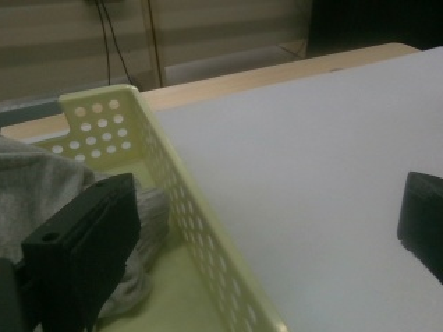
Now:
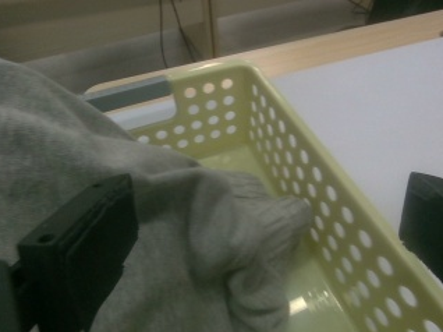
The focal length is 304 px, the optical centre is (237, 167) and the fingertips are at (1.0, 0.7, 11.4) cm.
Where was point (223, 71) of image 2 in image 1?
[109, 93]
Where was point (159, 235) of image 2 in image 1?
[5, 204]
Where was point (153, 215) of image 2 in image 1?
[2, 188]
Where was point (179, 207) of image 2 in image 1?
[31, 185]
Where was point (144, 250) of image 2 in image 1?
out of view
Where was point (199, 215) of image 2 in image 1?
[48, 191]
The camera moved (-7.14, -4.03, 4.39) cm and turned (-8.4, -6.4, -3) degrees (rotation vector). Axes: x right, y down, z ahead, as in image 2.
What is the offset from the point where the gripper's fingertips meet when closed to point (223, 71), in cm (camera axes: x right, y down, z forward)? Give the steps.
Same point in image 1: (109, 93)
Lens distortion: small
Corrected for the turn = (109, 93) rotated by (8.4, 6.4, 3) degrees = (147, 42)
Parallax in x = 147 − 223 = -76 px
Pixels from centre = 147 − 237 = -90 px
Depth = (focal length × move right − pixels from centre × move ahead) ÷ parallax = (304 × (-7.14) − (-90) × 4.39) ÷ (-76) = (-2170.56 − (-395.1)) ÷ (-76) = -1775.46 ÷ (-76) = 23.4 cm
Right of the camera = (x − centre x) × depth ÷ focal length = (223 − 237) × 23.4 ÷ 304 = -1.1 cm
Down from the camera = (y − centre y) × depth ÷ focal length = (71 − 167) × 23.4 ÷ 304 = -7.4 cm
Offset = (right, down, depth) − fingertips = (-1.1, -7.4, 23.4) − (1.0, 0.7, 11.4) = (-2.1, -8.1, 12.0) cm
Would the fingertips close on that exact spot? no
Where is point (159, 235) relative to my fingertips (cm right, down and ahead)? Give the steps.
Same point in image 1: (5, 204)
Lens distortion: small
Corrected for the turn = (5, 204) rotated by (8.4, 6.4, 3) degrees = (55, 148)
Parallax in x = 55 − 159 = -104 px
Pixels from centre = 55 − 237 = -182 px
Depth = (focal length × move right − pixels from centre × move ahead) ÷ parallax = (304 × (-7.14) − (-182) × 4.39) ÷ (-104) = (-2170.56 − (-798.98)) ÷ (-104) = -1371.58 ÷ (-104) = 13.2 cm
Right of the camera = (x − centre x) × depth ÷ focal length = (159 − 237) × 13.2 ÷ 304 = -3.4 cm
Down from the camera = (y − centre y) × depth ÷ focal length = (235 − 167) × 13.2 ÷ 304 = 3.0 cm
Offset = (right, down, depth) − fingertips = (-3.4, 3.0, 13.2) − (1.0, 0.7, 11.4) = (-4.4, 2.3, 1.8) cm
Would the fingertips close on that exact spot? no
